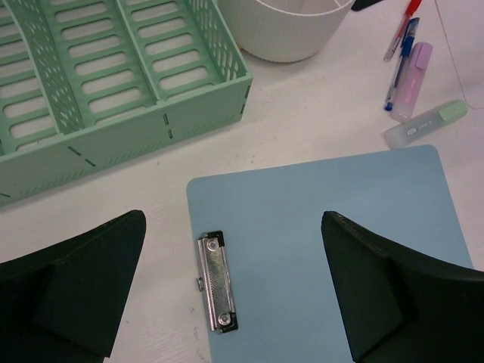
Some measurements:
**Question:** Which side of the image, left or right, is farther from the red pen located at (394, 43)?
**Answer:** Left.

**Question:** Between saying the red pen located at (394, 43) is on the photo's right and saying it is on the photo's left, which is accurate, the second or the first?
**Answer:** The first.

